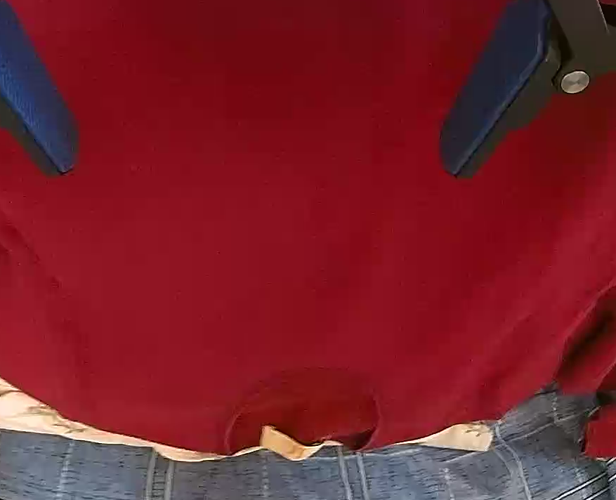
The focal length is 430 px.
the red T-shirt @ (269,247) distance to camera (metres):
0.18
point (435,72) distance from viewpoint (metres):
0.14
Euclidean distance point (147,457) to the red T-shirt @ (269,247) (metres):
0.22
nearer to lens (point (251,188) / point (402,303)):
point (251,188)
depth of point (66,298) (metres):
0.18
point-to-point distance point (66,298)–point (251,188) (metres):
0.10
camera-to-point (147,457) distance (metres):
0.28
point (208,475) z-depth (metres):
0.28
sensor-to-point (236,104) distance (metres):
0.14
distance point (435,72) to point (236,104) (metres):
0.07
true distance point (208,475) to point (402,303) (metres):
0.20
